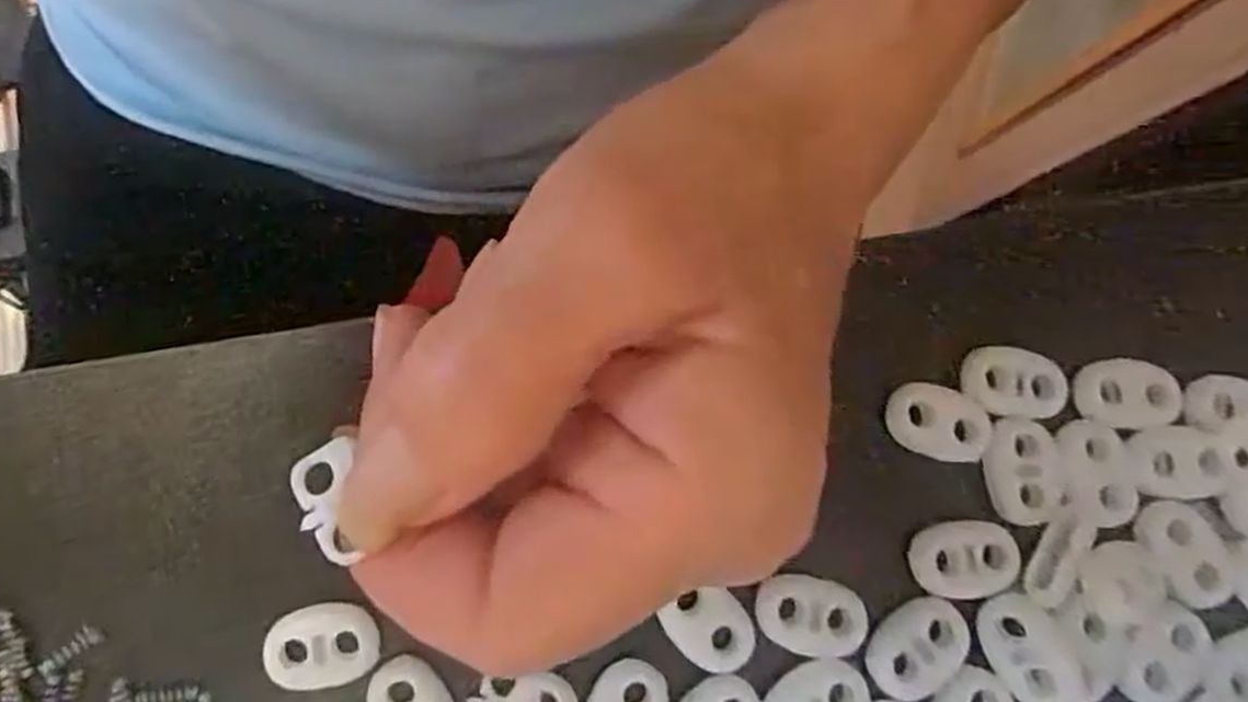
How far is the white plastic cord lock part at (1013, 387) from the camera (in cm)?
18.5
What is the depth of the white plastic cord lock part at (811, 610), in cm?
17.4
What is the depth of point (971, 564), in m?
0.18
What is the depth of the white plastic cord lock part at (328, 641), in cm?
17.1
